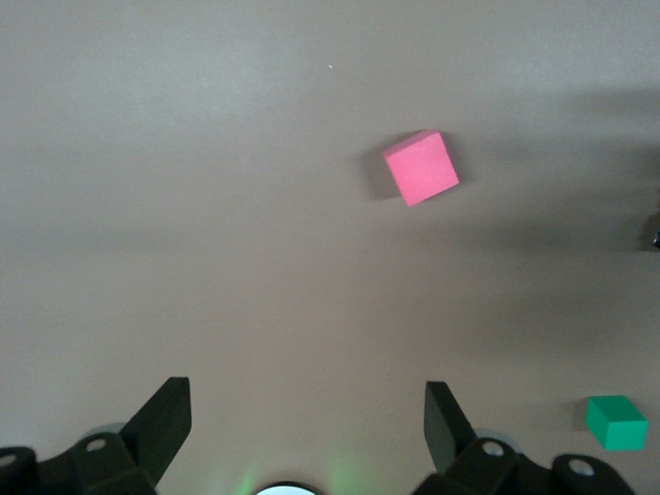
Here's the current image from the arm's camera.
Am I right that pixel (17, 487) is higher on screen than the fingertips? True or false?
false
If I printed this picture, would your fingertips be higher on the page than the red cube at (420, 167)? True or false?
false
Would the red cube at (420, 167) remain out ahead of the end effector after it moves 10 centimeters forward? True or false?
true
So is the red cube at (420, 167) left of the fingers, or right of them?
right
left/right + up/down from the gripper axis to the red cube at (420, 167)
right 10.1 centimeters, up 12.8 centimeters
